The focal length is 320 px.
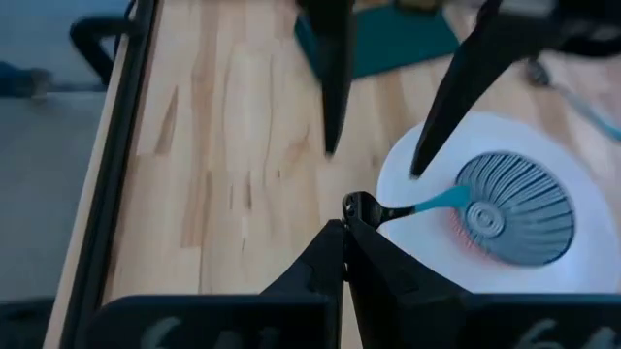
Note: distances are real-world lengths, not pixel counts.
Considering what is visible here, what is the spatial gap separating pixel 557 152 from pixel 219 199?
0.429 metres

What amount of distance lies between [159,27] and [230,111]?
0.195 m

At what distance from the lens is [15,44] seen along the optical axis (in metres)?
1.454

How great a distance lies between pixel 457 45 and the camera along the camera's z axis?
0.472 meters

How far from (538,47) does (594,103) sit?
45.6 centimetres

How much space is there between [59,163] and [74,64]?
1.688 feet

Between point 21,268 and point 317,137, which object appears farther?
point 21,268

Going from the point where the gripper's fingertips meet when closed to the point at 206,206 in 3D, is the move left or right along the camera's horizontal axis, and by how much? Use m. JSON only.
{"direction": "left", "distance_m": 0.133}

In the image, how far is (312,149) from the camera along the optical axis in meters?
0.398

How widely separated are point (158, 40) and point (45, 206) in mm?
1062

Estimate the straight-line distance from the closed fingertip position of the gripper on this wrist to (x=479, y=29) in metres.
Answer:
0.102

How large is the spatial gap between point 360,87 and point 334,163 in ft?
0.415

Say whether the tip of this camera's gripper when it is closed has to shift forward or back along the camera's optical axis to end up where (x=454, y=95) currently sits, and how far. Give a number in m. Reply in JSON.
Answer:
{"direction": "forward", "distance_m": 0.032}

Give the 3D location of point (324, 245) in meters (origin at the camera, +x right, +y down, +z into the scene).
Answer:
(0.003, 0.018, 0.083)

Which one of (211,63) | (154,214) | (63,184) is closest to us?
(154,214)

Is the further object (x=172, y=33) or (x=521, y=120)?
(x=172, y=33)

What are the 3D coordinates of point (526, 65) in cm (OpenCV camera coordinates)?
(32.3, -17.1, 47.2)

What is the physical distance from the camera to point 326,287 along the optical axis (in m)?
0.061

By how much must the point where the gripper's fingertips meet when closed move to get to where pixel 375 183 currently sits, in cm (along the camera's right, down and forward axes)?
(6.4, -1.2, 27.3)

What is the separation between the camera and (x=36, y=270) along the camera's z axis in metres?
1.051

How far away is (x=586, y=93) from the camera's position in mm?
456

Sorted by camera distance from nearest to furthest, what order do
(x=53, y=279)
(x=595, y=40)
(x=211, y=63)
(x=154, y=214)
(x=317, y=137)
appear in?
(x=595, y=40)
(x=154, y=214)
(x=317, y=137)
(x=211, y=63)
(x=53, y=279)

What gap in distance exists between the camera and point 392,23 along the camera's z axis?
483 millimetres

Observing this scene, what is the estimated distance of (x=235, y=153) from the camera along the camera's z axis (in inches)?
15.36

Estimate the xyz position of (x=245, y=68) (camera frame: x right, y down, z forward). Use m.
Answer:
(-0.096, -0.157, 0.447)

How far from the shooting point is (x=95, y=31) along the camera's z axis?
1.362ft

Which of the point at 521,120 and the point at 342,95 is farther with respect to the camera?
the point at 521,120
